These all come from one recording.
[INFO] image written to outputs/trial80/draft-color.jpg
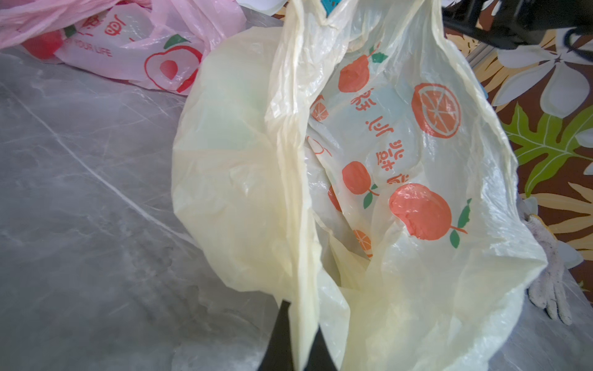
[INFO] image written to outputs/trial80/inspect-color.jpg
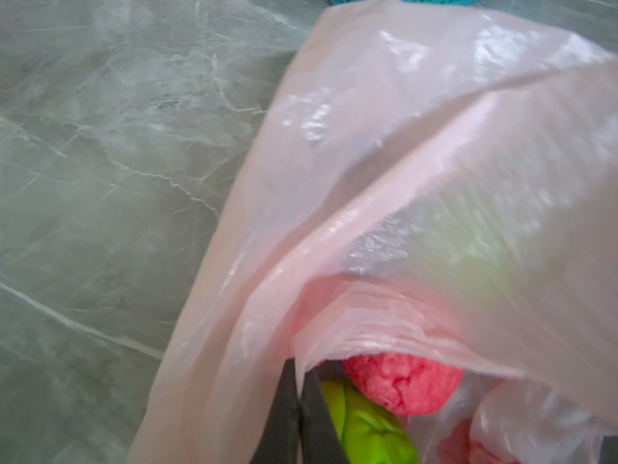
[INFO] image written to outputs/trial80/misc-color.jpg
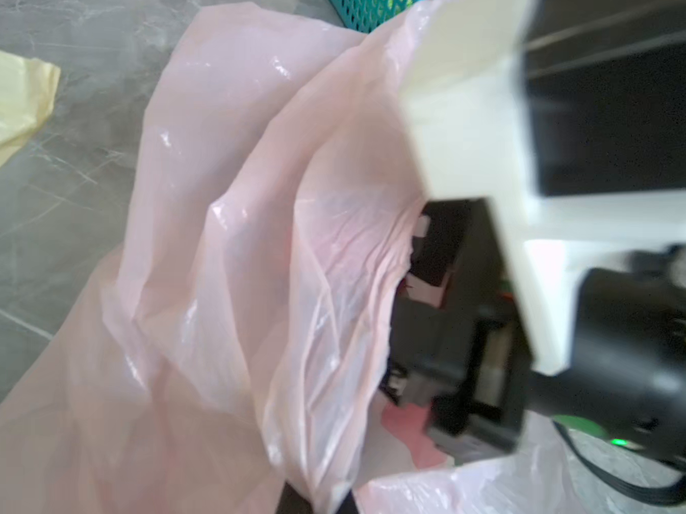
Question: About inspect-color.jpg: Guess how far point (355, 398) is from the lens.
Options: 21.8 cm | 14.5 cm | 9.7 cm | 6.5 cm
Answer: 14.5 cm

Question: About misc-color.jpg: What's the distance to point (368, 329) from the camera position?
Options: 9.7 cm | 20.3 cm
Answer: 9.7 cm

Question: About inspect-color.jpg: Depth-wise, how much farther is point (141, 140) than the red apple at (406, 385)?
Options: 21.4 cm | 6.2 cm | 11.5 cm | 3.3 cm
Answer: 6.2 cm

